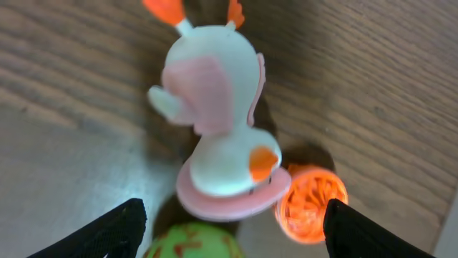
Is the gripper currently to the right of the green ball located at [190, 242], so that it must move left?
Yes
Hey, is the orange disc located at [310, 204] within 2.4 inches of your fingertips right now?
No
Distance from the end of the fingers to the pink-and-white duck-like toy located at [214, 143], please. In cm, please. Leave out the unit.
3.7
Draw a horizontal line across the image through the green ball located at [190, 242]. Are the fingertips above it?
Yes
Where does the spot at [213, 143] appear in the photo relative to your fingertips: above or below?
Above
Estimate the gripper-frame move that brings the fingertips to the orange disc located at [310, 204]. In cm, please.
right 5.3; down 3.9; forward 4.4
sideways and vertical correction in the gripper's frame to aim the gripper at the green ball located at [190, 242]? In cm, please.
left 2.2; down 4.4
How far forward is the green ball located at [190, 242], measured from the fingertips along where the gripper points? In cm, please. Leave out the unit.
2.0
